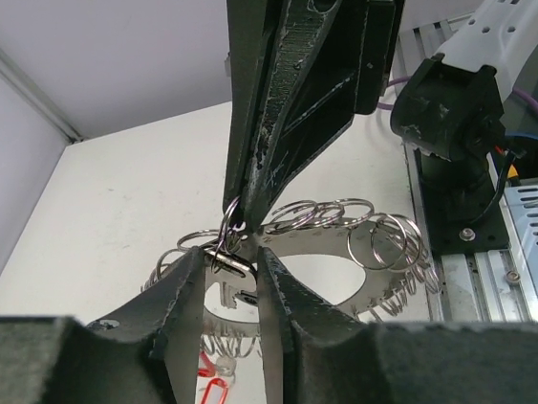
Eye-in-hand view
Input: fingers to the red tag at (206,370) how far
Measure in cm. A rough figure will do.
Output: about 32 cm
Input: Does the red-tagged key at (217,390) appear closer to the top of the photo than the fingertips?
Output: no
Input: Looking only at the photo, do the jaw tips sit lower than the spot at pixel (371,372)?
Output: no
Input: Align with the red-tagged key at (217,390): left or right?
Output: left
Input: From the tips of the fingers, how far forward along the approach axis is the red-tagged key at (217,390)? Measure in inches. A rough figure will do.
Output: about 1 in
